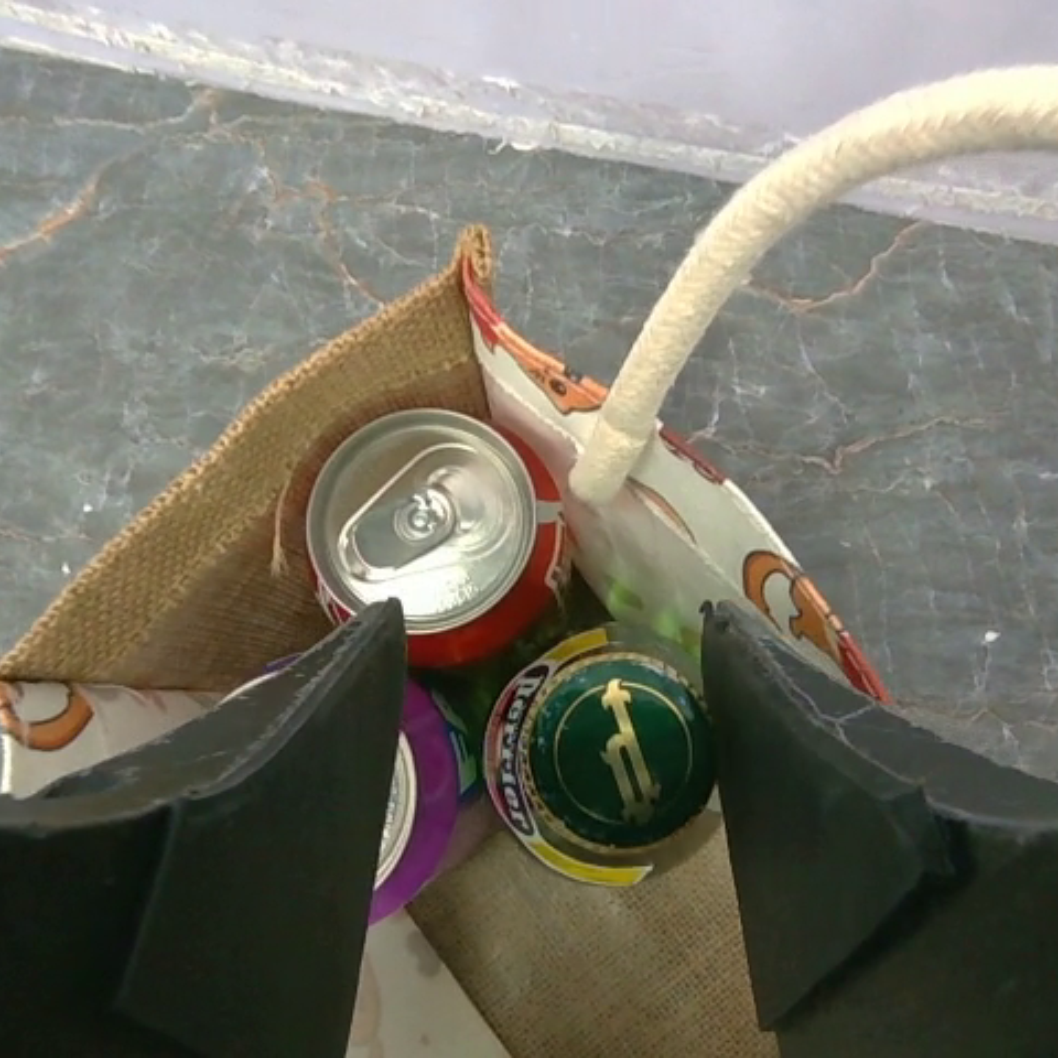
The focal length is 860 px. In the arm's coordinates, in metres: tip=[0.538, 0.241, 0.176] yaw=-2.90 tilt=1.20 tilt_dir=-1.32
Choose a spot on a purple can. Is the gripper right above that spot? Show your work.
Purple can: at (413, 812)
Spot straight below the gripper: (571, 717)
Gap right in the image ~ -0.031 m
Gap up in the image ~ -0.030 m
Image right, in the arm's axes = (cos(yaw), sin(yaw)) = (cos(-2.90), sin(-2.90)) = (-0.971, -0.239)
Image up, in the arm's axes = (-sin(yaw), cos(yaw)) = (0.239, -0.971)
Move = gap right * image right + gap up * image up = -0.031 * (-0.971, -0.239) + (-0.030) * (0.239, -0.971) = (0.023, 0.037) m
New position = tip + move = (0.538, 0.241) + (0.023, 0.037) = (0.561, 0.278) m
Distance to move = sqrt(0.023**2 + 0.037**2) = 0.044 m
Lined up (within 0.02 m)? 0.044 >= 0.02, so no
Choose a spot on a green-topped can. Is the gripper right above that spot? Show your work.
Green-topped can: at (618, 750)
Spot straight below the gripper: (571, 717)
Gap right in the image ~ 0.010 m
Gap up in the image ~ -0.022 m
Image right, in the arm's axes = (cos(yaw), sin(yaw)) = (cos(-2.90), sin(-2.90)) = (-0.971, -0.239)
Image up, in the arm's axes = (-sin(yaw), cos(yaw)) = (0.239, -0.971)
Move = gap right * image right + gap up * image up = 0.010 * (-0.971, -0.239) + (-0.022) * (0.239, -0.971) = (-0.015, 0.019) m
New position = tip + move = (0.538, 0.241) + (-0.015, 0.019) = (0.523, 0.260) m
Distance to move = sqrt((-0.015)**2 + 0.019**2) = 0.024 m
Lined up (within 0.02 m)? 0.024 >= 0.02, so no
